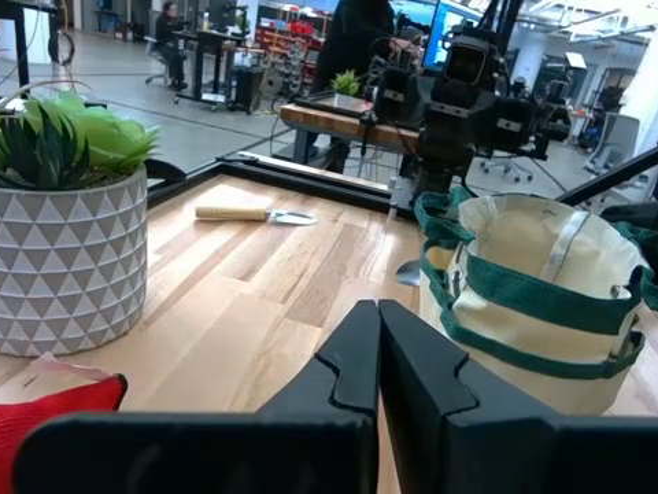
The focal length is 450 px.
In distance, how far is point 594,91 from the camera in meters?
4.009

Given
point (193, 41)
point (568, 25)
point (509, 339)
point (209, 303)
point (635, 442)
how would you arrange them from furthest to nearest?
point (193, 41) > point (568, 25) > point (209, 303) > point (509, 339) > point (635, 442)

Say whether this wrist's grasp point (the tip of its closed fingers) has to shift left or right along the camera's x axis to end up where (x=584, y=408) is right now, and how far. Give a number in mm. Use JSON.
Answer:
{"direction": "right", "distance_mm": 154}

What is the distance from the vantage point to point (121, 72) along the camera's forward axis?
14.670 ft

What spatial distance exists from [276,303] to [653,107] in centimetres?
462.0

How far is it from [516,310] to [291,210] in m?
0.439

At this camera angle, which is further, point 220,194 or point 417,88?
point 220,194

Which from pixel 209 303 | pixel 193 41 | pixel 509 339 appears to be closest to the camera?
pixel 509 339

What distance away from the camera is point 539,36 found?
3.982 metres

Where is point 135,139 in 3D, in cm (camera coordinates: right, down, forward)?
(-14.2, -7.9, 32.7)

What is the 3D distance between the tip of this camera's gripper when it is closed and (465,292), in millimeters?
184

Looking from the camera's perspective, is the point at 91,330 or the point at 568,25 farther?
the point at 568,25

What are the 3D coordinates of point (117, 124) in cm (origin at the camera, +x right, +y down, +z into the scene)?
(-15.2, -8.8, 31.9)

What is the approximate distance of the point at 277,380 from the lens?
33.1 centimetres

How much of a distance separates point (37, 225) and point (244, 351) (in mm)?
169

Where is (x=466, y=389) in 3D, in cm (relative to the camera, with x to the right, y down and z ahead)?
(2.0, 2.0, 6.3)

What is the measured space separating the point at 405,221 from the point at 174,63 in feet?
15.405

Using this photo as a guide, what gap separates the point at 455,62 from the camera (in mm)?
526

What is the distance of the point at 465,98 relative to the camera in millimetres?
531

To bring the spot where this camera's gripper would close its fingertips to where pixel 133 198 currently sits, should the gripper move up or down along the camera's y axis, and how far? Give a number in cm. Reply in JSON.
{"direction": "up", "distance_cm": 5.5}

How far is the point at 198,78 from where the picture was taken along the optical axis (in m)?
4.605

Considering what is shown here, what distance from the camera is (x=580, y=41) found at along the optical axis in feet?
12.912

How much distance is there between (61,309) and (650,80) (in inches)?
189.44

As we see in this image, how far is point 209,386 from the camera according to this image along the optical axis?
314 millimetres

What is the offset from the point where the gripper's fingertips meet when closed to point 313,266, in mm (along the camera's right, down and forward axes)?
(-29, 2, 390)

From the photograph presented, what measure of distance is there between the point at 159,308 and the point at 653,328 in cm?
54.9

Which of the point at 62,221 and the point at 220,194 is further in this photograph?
the point at 220,194
